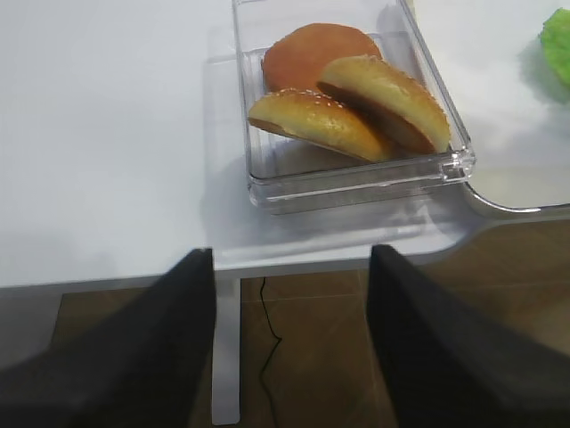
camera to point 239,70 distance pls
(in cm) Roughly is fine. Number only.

37

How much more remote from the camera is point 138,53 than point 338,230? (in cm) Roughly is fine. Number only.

11

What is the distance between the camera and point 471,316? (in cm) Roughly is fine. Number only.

8

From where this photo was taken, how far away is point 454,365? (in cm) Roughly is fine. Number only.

7

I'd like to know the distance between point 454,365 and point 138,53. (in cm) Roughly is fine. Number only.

39

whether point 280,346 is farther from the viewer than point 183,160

Yes.

